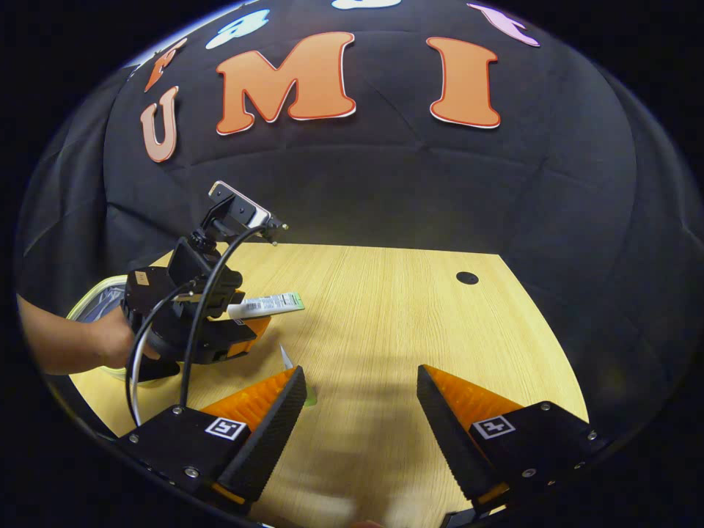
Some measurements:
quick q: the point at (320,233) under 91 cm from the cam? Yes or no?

Yes.

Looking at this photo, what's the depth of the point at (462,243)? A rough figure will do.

Approx. 58 cm.

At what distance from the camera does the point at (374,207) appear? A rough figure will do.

Approx. 56 cm.

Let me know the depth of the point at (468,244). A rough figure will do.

Approx. 58 cm.

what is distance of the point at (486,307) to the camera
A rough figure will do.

Approx. 40 cm.

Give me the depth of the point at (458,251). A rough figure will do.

Approx. 60 cm.

